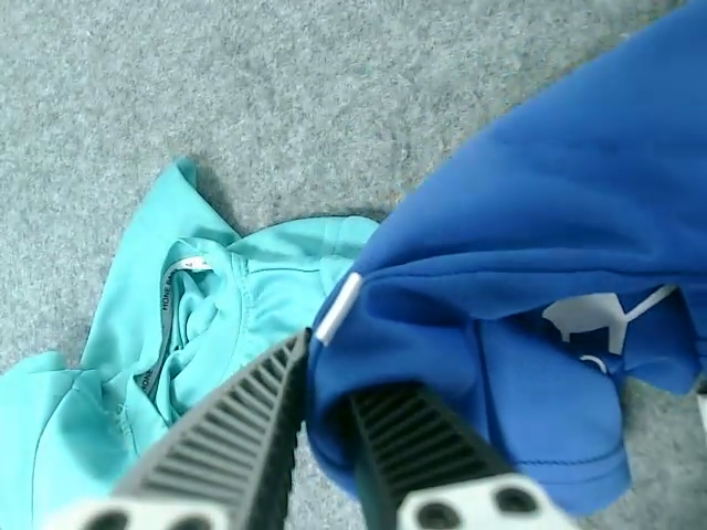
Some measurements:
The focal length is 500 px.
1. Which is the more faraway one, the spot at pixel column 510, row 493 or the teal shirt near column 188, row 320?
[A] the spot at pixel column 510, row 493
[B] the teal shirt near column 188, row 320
B
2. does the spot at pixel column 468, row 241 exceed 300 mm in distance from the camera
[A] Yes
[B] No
B
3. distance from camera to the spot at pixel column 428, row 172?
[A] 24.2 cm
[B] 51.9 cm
A
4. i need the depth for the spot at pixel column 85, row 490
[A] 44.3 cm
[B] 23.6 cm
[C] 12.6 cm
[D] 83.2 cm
B
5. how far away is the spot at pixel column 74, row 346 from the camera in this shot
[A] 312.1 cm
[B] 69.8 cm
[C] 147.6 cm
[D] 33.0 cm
D
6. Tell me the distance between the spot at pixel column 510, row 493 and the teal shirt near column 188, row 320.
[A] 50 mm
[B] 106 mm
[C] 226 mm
C
